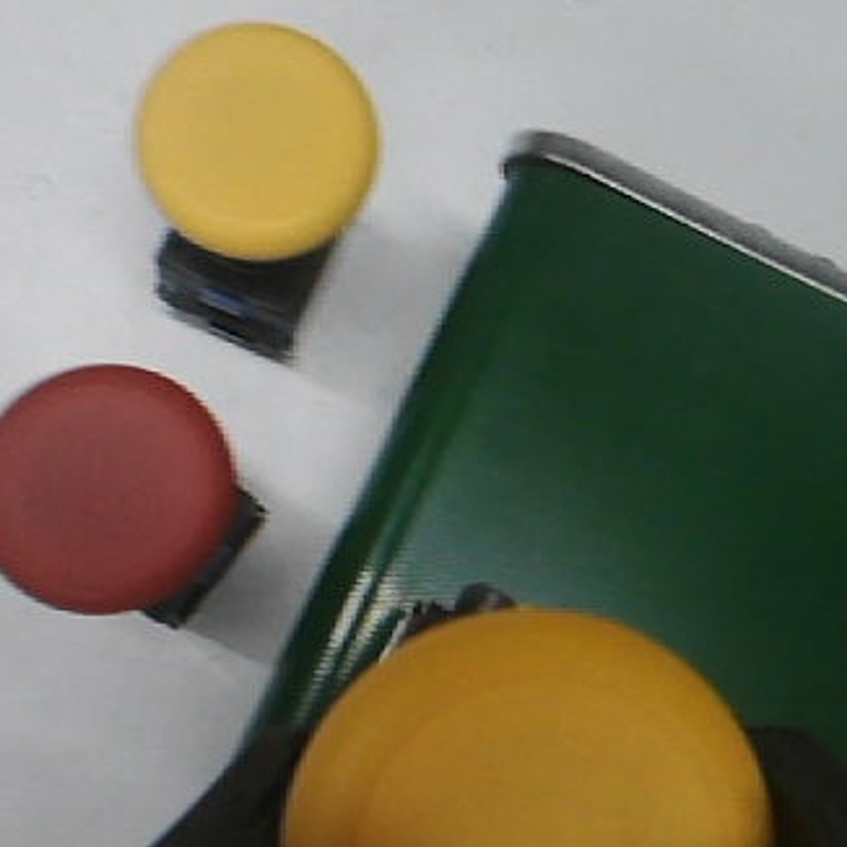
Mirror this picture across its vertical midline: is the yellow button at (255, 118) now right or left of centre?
right

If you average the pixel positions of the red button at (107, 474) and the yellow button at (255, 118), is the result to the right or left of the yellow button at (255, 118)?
left

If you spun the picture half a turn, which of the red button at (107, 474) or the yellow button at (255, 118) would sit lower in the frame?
the yellow button

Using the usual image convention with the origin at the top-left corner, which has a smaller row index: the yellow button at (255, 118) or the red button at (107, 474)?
the yellow button

